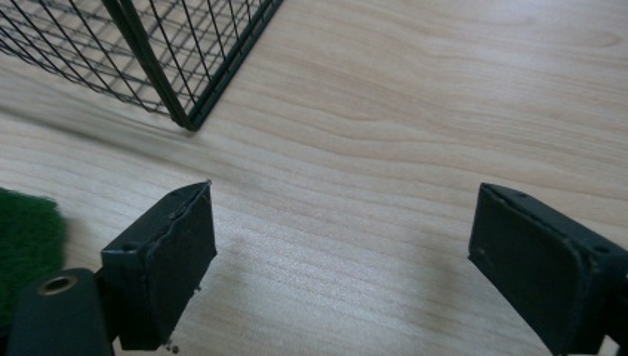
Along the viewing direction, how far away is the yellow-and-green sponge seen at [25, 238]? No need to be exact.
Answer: It's 109 mm away.
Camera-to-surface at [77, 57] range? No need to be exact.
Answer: Its depth is about 154 mm.
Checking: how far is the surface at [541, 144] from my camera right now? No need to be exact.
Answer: I'd estimate 134 mm.
